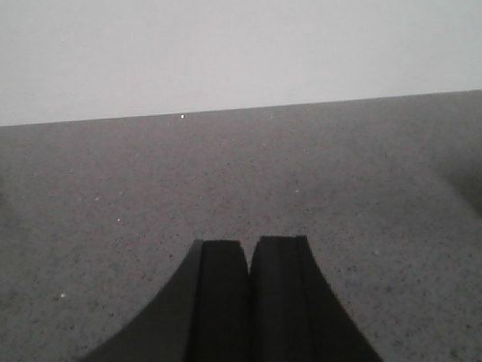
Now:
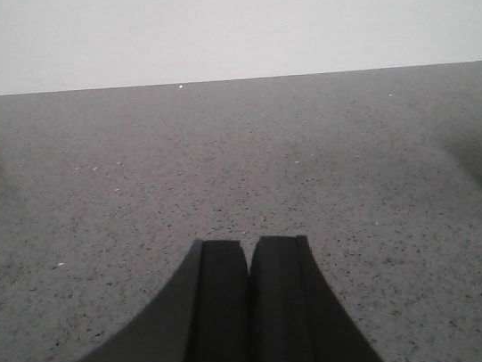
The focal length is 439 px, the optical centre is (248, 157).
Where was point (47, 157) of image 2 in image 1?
[50, 187]
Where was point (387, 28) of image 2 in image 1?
[383, 60]
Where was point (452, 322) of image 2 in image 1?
[453, 352]
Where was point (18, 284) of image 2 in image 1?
[20, 316]
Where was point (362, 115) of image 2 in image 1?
[360, 144]
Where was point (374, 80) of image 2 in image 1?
[372, 110]
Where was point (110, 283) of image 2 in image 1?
[111, 315]
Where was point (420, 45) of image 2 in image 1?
[417, 75]
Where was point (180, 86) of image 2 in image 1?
[182, 115]
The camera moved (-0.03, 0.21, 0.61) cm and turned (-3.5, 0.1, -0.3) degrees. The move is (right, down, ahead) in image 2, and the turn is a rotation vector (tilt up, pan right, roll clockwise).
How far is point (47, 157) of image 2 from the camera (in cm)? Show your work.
In image 1: (50, 187)
Lens distortion: small
Without the rotation = (50, 187) rotated by (3.5, -0.1, 0.3) degrees = (49, 159)
Shift in x = 49 - 47 = 2 px, too small to triangulate
Depth ~ 44.1 cm
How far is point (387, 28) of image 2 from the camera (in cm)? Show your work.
In image 1: (383, 60)
Lens distortion: small
Without the rotation = (383, 60) rotated by (3.5, -0.1, 0.3) degrees = (385, 32)
Shift in y = 32 - 28 = 4 px, too small to triangulate
Depth ~ 61.7 cm
